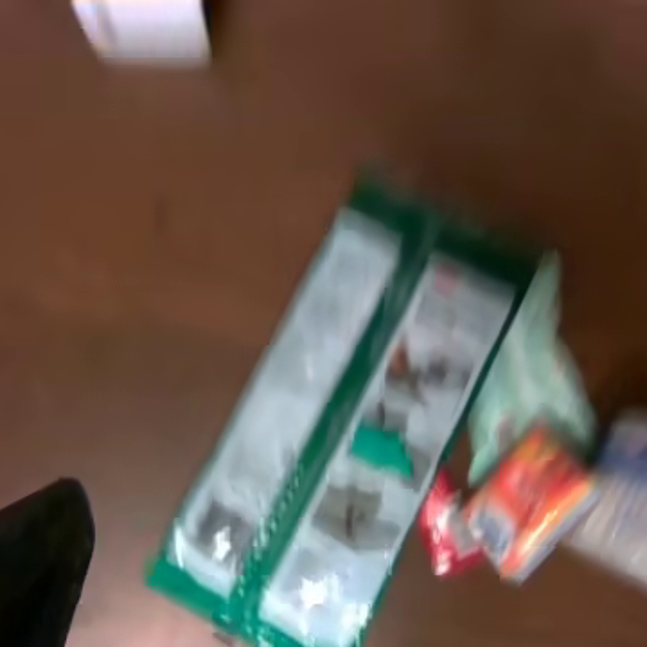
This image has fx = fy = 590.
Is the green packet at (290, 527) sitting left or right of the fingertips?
Left.
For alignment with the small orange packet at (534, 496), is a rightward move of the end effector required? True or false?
True.
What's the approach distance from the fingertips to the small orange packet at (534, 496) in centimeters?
19.3 cm.
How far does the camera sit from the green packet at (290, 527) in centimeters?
35.5 cm.
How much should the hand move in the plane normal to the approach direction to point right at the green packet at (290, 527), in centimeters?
Left by 5.6 cm, down by 19.1 cm.
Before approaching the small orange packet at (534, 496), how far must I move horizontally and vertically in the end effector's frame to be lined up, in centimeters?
Right by 8.9 cm, down by 16.1 cm.
